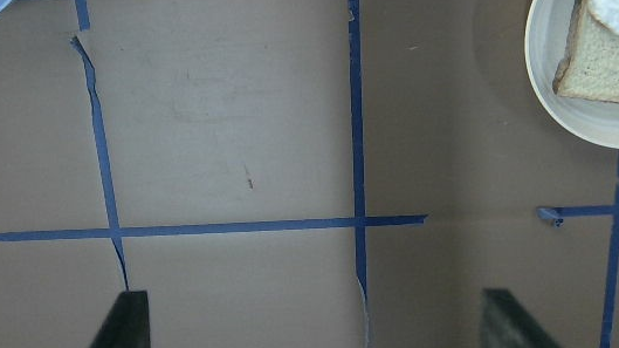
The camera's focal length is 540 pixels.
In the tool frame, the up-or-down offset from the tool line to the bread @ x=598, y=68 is 2 in up.
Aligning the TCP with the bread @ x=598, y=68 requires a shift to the right.
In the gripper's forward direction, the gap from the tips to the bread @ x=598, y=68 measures 12 in.
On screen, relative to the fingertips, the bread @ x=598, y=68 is higher.
